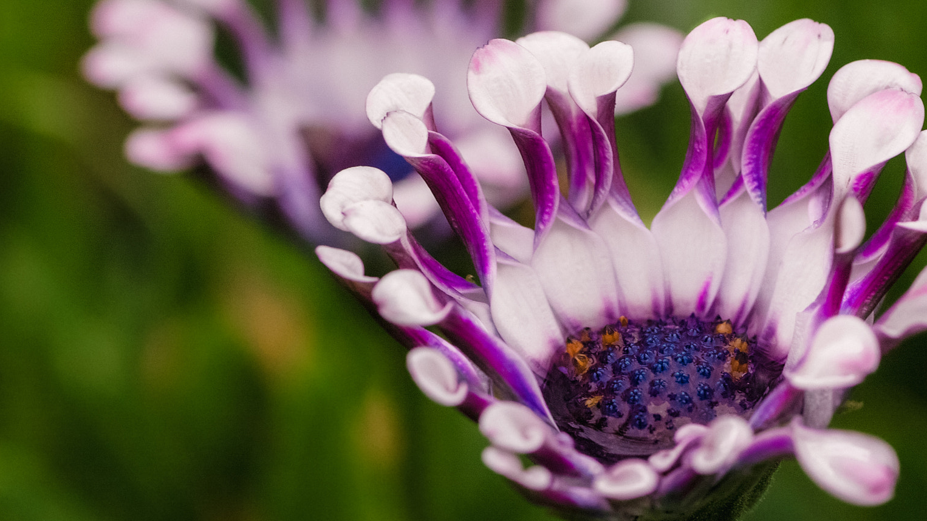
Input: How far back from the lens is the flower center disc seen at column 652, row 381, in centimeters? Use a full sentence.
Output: From the viewpoint of this photo, the flower center disc seen at column 652, row 381 is 14 centimeters away.
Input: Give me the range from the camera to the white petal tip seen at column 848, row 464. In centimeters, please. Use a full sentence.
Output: The distance between the lens and the white petal tip seen at column 848, row 464 is 12 centimeters.
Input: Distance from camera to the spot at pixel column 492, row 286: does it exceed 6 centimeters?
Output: Yes
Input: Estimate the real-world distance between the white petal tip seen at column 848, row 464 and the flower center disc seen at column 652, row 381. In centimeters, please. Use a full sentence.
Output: In the real scene, the white petal tip seen at column 848, row 464 and the flower center disc seen at column 652, row 381 are separated by 3 centimeters, point to point.
